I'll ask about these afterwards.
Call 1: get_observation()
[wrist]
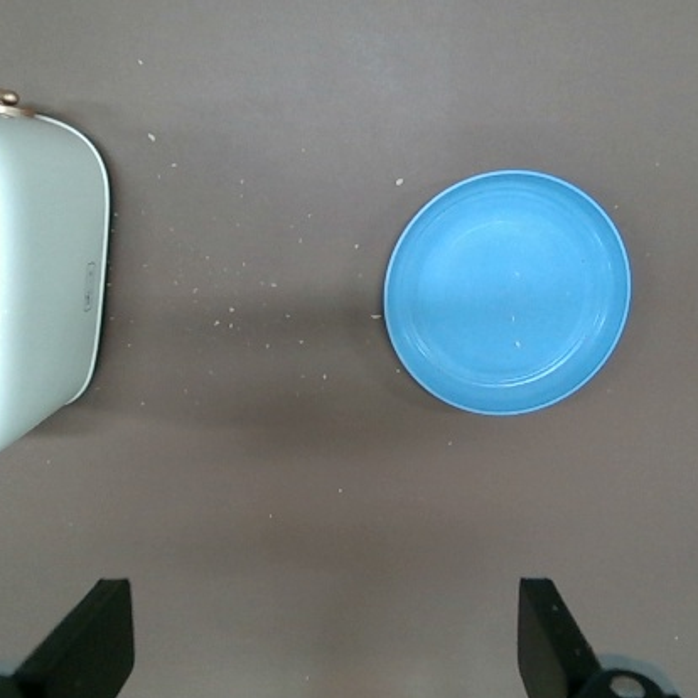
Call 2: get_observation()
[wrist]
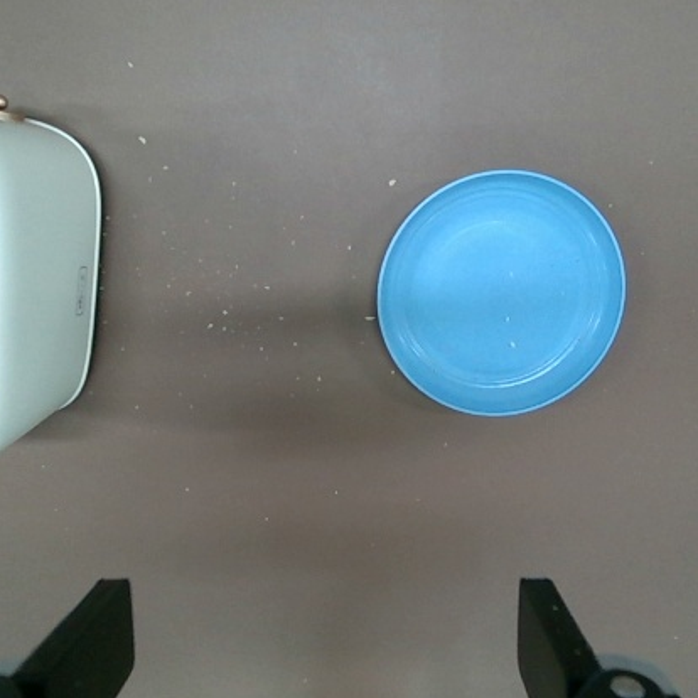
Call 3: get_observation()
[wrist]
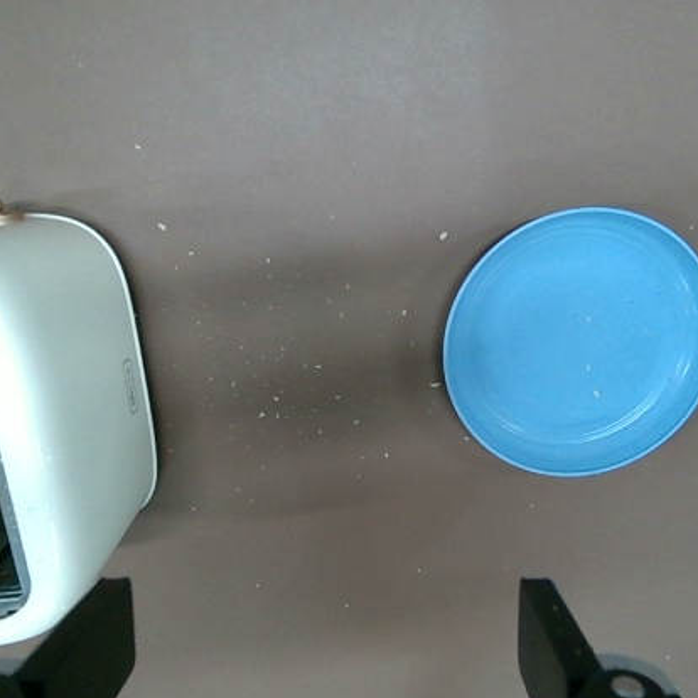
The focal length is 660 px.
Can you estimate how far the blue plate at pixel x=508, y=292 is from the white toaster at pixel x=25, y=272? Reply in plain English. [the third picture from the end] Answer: The segment joining the white toaster at pixel x=25, y=272 and the blue plate at pixel x=508, y=292 has a length of 0.354m.
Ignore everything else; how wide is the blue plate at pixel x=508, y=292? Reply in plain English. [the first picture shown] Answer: The blue plate at pixel x=508, y=292 is approximately 0.201m in width.
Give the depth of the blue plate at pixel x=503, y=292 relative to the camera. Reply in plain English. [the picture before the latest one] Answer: In camera coordinates, the blue plate at pixel x=503, y=292 has a depth of 0.537m.
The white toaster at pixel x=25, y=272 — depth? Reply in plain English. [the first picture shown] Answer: The distance between the lens and the white toaster at pixel x=25, y=272 is 0.393m.
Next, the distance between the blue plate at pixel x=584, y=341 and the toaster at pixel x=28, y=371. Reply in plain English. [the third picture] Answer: Straight-line distance, the blue plate at pixel x=584, y=341 to the toaster at pixel x=28, y=371: 0.364m.
